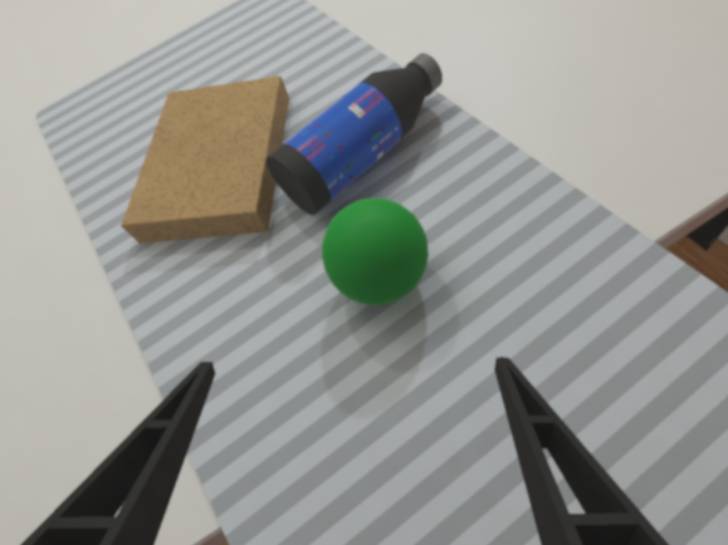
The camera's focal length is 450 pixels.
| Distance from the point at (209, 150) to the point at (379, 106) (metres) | 0.147 m |
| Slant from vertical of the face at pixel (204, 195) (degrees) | 90 degrees |
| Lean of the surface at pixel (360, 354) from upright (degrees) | 90 degrees |
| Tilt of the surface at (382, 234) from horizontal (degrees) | 23 degrees |
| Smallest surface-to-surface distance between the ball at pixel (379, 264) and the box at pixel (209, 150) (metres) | 0.070 m |
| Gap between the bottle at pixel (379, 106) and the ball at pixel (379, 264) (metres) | 0.035 m |
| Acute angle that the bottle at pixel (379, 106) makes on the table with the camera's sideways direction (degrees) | 45 degrees |
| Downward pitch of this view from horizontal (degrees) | 57 degrees |
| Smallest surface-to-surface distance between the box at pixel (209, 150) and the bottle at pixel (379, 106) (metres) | 0.006 m |
